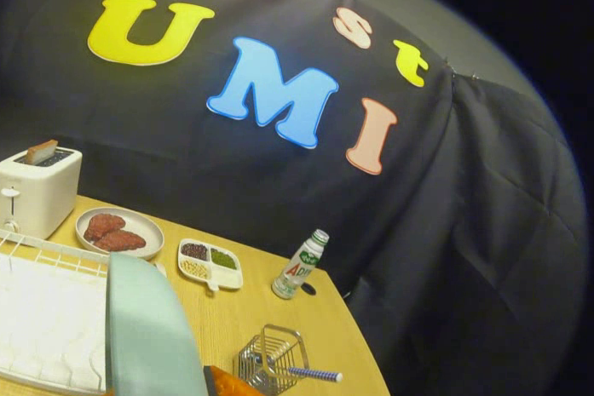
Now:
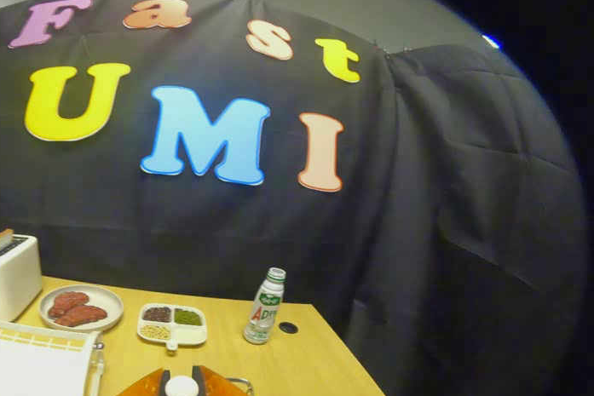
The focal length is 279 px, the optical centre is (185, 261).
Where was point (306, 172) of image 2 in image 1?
[354, 150]
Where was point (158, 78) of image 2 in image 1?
[241, 30]
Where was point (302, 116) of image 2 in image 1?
[365, 100]
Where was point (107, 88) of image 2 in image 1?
[186, 26]
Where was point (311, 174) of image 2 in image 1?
[358, 153]
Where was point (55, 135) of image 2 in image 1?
[120, 57]
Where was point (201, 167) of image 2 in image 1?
[264, 119]
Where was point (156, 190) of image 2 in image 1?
[214, 130]
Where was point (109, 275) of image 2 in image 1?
[147, 204]
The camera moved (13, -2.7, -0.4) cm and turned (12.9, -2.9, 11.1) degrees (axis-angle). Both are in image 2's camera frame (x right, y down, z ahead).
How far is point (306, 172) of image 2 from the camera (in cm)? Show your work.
Same point in image 1: (354, 150)
Lens distortion: too large to triangulate
Estimated depth: about 75.9 cm
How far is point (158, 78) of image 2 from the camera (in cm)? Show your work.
Same point in image 1: (241, 30)
Lens distortion: too large to triangulate
Estimated depth: about 62.7 cm
